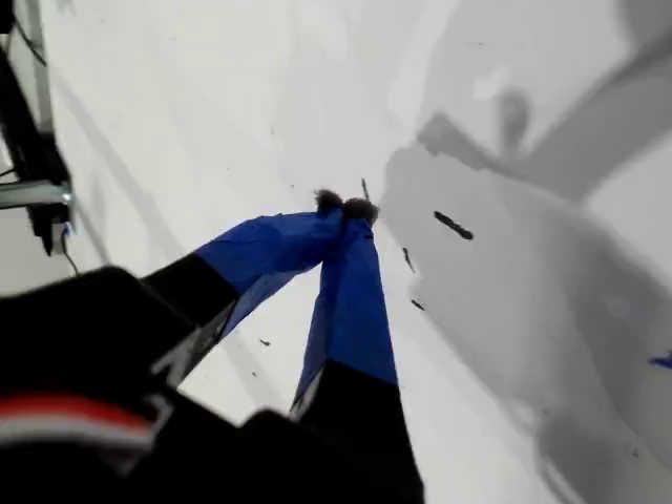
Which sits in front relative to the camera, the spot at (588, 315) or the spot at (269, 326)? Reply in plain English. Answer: The spot at (588, 315) is nearer.
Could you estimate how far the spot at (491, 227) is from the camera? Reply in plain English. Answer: About 14 cm from the camera.
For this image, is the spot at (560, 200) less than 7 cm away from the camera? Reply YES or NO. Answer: NO
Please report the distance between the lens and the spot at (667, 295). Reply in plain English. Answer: 12 cm.
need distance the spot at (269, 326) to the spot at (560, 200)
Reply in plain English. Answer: About 16 cm apart.
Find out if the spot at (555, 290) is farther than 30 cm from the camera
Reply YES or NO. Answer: NO
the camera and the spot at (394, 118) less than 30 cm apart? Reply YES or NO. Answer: YES
